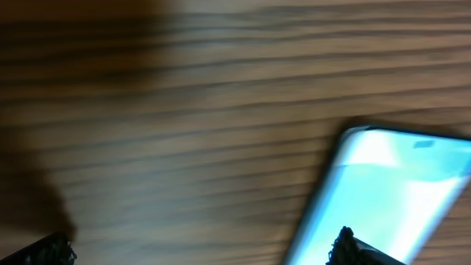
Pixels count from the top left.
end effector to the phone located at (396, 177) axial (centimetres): 2.9
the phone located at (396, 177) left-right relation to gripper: right
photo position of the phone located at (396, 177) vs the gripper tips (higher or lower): higher
